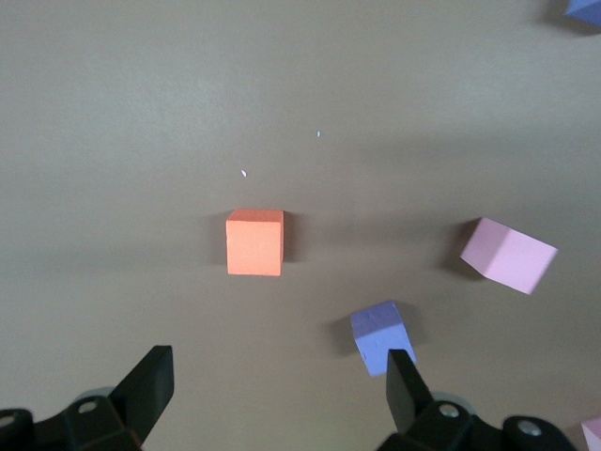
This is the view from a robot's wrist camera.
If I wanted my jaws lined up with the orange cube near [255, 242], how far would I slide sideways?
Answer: Left 4.3 cm.
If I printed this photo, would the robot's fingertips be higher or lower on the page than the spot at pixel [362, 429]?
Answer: Higher.
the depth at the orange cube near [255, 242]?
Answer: 40.2 cm.
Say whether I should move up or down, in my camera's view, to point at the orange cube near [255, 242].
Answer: Up.
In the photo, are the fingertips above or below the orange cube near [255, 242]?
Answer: Below.
